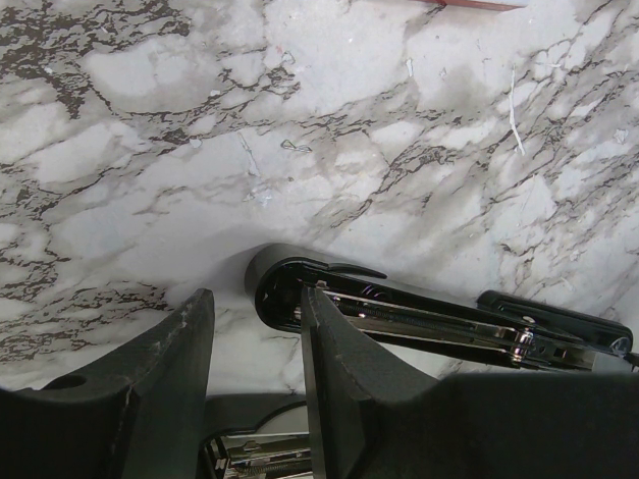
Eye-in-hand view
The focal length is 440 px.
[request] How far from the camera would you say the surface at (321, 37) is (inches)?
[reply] 6.2 inches
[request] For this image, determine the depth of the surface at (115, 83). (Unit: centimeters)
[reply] 13.0 centimeters
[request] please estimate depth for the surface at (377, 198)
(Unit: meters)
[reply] 0.188 meters
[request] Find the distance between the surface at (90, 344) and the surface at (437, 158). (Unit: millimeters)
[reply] 158 millimeters
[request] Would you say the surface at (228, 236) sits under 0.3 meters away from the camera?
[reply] Yes
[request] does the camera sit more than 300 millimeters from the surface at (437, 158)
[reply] No
